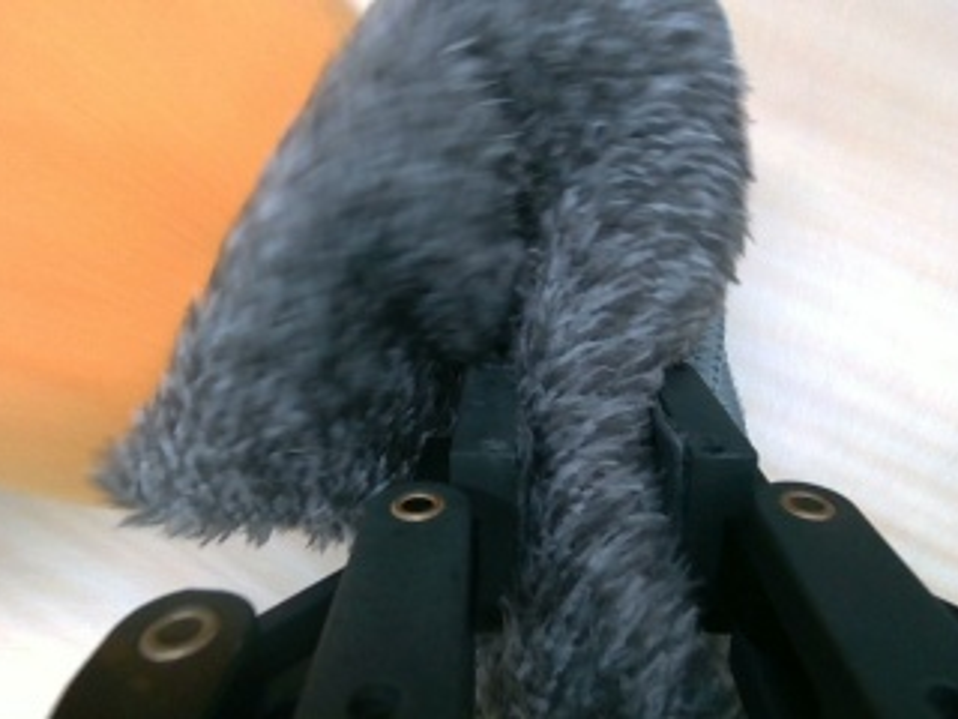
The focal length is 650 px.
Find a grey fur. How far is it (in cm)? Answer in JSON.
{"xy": [531, 223], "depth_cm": 9.8}
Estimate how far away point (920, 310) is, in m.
0.179
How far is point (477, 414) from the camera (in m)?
0.086
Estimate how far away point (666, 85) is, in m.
0.093
